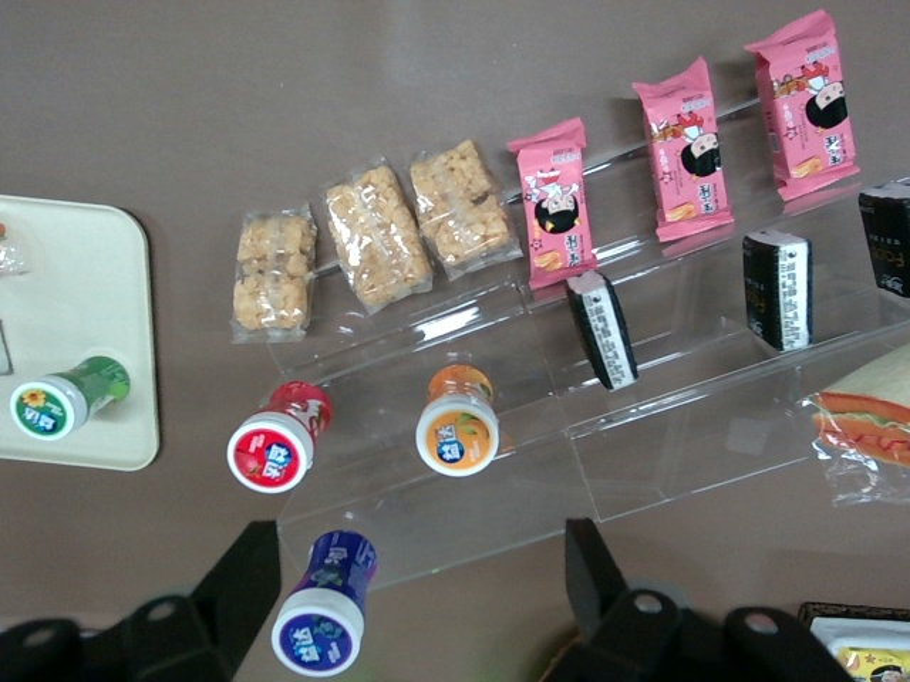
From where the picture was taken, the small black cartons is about 14 inches away.
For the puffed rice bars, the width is 3 inches.
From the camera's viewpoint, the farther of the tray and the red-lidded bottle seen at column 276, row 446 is the tray.
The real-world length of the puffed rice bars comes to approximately 4 inches.
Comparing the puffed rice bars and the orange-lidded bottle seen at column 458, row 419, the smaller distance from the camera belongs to the orange-lidded bottle.
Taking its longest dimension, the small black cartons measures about 3 inches.
